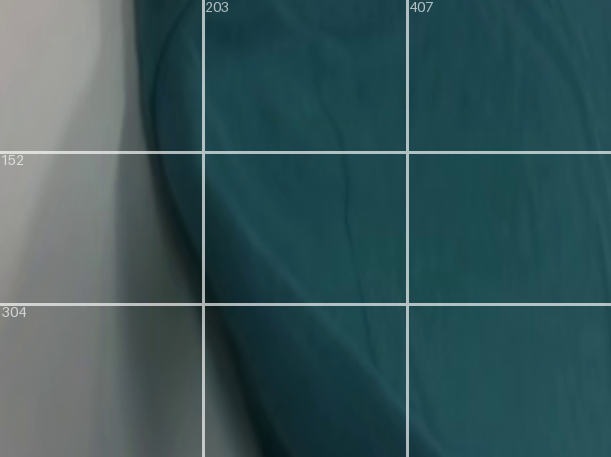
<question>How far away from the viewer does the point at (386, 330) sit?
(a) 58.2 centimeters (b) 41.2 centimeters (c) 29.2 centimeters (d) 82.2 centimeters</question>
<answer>c</answer>
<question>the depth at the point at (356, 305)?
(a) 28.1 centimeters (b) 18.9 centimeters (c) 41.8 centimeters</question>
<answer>a</answer>
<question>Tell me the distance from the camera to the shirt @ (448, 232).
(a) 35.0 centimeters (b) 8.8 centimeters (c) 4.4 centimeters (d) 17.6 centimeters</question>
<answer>a</answer>
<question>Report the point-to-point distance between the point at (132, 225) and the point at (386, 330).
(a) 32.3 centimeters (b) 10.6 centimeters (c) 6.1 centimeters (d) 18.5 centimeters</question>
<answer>b</answer>
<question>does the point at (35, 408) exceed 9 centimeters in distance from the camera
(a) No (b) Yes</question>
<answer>b</answer>
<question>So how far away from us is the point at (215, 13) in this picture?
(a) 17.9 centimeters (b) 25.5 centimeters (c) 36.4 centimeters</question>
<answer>b</answer>
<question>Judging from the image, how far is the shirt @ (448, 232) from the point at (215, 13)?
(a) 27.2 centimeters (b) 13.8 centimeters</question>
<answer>b</answer>
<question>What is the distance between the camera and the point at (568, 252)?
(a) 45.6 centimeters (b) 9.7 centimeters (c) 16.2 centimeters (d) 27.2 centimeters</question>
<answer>a</answer>
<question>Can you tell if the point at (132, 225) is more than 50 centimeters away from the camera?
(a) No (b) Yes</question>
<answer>a</answer>
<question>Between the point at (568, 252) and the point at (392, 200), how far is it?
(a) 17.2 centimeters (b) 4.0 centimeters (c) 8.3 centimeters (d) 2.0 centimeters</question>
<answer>a</answer>
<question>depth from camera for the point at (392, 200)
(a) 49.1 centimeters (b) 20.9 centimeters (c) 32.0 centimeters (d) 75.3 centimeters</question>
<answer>c</answer>
